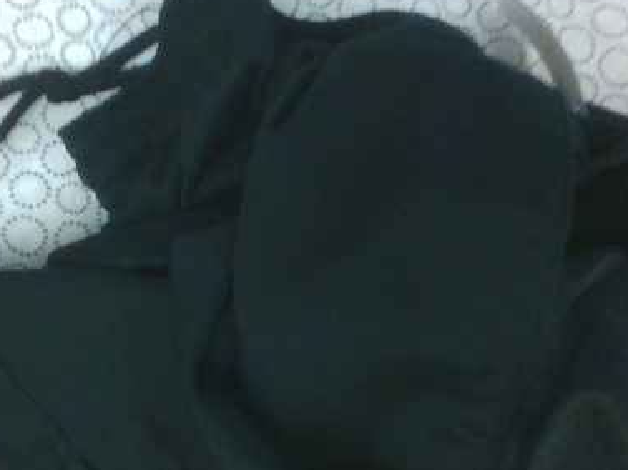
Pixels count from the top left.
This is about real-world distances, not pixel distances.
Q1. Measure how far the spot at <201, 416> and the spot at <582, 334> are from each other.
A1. 0.132 m

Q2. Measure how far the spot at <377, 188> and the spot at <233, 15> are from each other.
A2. 0.083 m

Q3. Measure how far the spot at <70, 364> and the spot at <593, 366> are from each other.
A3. 0.168 m

